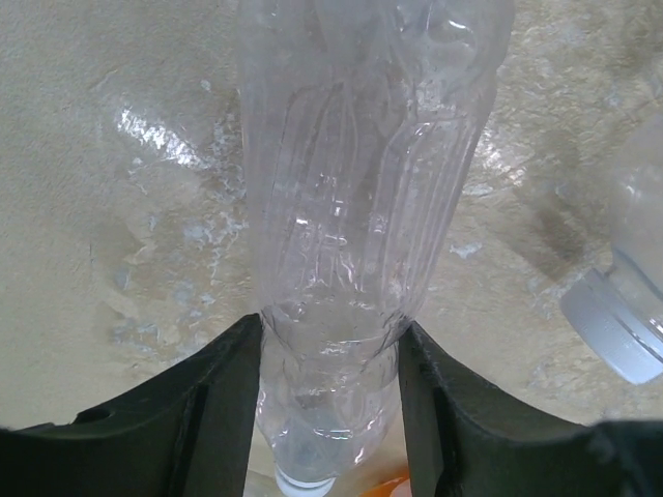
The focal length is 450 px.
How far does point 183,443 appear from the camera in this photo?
7.4cm

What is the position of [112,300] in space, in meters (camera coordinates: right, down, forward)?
(-0.093, 0.022, 0.194)

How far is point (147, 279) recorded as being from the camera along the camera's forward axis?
0.188 m

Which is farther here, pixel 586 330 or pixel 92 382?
pixel 92 382

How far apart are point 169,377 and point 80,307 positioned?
126 mm

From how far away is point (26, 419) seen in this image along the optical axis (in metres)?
0.231

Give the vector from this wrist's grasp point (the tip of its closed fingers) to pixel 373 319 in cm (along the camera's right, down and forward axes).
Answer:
(1.5, -0.1, 0.5)

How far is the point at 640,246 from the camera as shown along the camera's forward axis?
0.146 m

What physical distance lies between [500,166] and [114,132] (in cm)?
13.9

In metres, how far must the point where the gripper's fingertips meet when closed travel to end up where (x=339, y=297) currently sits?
0.010

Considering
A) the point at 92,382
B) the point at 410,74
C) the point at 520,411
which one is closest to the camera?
the point at 520,411

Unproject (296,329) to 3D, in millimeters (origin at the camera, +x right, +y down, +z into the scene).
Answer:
(-11, 27, 148)

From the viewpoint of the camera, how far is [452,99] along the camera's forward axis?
143 millimetres

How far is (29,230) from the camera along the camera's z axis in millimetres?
175

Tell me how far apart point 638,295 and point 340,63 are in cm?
12.0

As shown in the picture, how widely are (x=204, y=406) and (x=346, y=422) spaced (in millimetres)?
89

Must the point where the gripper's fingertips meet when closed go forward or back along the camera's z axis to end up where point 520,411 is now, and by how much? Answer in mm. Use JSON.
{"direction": "back", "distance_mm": 76}

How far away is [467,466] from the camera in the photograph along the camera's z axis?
59mm

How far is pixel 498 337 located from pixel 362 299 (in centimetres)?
9.3

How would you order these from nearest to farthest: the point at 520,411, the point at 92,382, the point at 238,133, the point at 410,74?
the point at 520,411 < the point at 410,74 < the point at 238,133 < the point at 92,382

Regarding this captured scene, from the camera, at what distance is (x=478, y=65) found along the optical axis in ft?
0.461

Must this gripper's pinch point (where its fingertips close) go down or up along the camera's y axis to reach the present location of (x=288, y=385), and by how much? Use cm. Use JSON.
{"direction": "down", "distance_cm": 2.2}

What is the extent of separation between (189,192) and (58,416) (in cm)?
15.1

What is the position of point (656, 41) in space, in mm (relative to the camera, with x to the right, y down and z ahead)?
(109, -69, 142)

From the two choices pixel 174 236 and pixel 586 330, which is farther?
pixel 174 236

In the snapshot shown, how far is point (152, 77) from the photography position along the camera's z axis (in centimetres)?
14.7

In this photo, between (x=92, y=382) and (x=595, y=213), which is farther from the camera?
(x=92, y=382)
